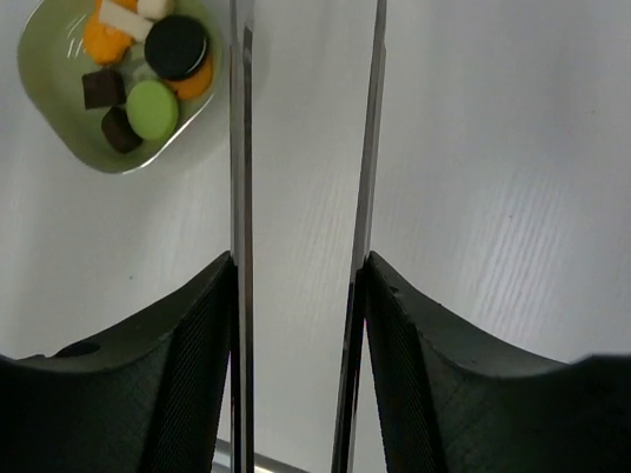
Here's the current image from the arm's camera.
When the light green plate @ column 54, row 61 is dragged toward the photo's centre, which side of it leads, left or right?
A) left
B) right
=> B
Which direction, left or right, would you tug the light green plate @ column 54, row 61 to get it farther from the middle of the image?
A) left
B) right
=> A
